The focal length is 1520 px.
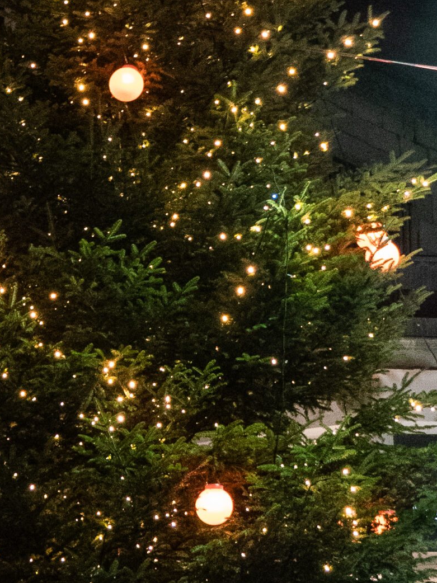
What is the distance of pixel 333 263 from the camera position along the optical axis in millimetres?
10780

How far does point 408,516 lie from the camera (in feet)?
33.1

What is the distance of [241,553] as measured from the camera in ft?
30.8

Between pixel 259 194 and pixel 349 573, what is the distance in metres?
2.64

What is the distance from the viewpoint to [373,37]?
1153cm

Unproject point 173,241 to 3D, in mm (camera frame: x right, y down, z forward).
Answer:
(-317, -347, 10686)

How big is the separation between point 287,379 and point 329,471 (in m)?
0.77

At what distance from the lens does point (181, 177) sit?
1093cm

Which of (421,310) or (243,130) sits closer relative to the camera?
(243,130)

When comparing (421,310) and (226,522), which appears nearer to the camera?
(226,522)

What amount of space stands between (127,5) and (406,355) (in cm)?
902

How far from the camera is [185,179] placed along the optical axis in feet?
35.7

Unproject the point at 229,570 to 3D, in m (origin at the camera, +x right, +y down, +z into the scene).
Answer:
(0.06, 1.68, 9.38)

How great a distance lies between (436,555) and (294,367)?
1559 mm

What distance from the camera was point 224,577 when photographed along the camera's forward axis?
9437 mm

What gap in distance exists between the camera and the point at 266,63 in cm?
1118

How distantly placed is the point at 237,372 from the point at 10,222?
6.42ft

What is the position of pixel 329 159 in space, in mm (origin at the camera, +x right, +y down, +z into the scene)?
(868, -1033, 11957)

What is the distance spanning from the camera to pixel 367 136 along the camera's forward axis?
23.6 meters

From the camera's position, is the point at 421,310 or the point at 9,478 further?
the point at 421,310

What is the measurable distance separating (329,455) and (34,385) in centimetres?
192
